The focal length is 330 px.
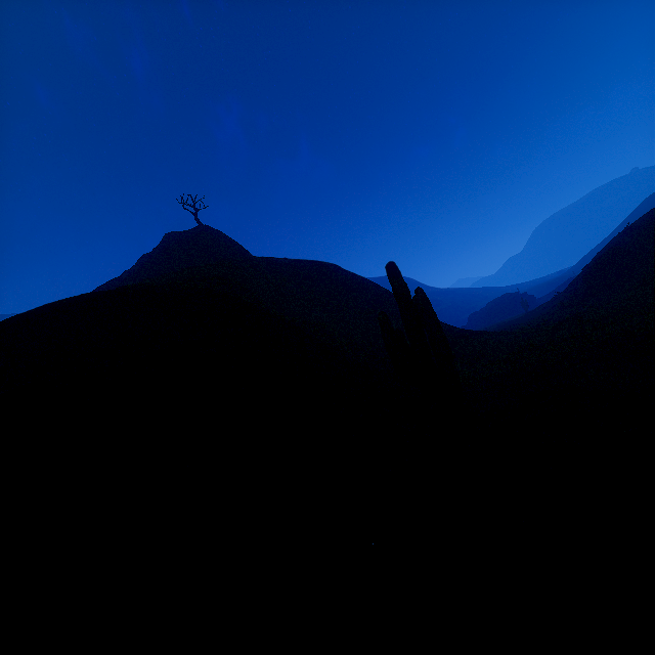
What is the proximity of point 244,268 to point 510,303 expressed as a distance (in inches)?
2651

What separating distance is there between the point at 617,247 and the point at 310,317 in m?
22.8

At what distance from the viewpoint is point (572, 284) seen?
32000 millimetres

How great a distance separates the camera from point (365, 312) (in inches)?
992

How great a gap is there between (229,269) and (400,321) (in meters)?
12.4

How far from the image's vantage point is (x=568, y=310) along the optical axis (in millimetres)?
25078

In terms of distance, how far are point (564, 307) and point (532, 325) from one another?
413cm

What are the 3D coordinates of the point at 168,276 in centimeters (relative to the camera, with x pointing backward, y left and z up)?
(-1886, 916, 292)

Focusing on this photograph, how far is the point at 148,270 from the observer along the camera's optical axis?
3070cm

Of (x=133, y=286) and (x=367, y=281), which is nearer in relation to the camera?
(x=133, y=286)

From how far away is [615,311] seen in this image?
1622 centimetres

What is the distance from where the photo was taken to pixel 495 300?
76312mm

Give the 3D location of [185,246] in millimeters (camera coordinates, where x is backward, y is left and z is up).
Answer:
(-30828, 13343, 7659)

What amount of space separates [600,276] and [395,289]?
23742mm

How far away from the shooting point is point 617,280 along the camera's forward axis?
2255cm

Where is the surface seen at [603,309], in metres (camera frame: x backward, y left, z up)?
(-18.59, -15.66, 1.02)

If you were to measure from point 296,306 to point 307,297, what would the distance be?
301 cm

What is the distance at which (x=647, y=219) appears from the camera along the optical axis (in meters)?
29.6

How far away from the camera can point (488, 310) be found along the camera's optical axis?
2867 inches
